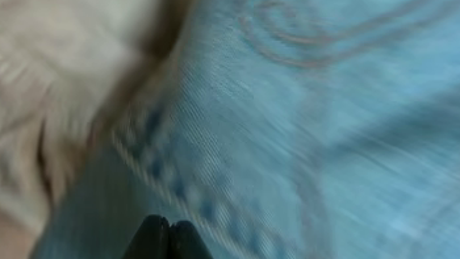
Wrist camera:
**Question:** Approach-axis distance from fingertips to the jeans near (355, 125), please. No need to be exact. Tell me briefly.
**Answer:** 52 millimeters or so.

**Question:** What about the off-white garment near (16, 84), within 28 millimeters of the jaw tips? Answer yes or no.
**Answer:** no

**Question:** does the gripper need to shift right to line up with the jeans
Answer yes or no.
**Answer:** yes

